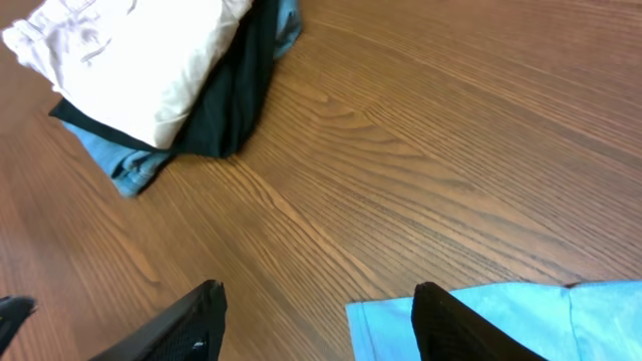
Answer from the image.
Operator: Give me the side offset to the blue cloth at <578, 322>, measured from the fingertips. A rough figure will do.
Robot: Right 19 centimeters.
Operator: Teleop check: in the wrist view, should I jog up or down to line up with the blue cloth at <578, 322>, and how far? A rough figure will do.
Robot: Down 12 centimeters.
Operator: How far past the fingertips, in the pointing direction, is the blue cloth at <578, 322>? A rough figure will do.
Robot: Roughly 10 centimeters.
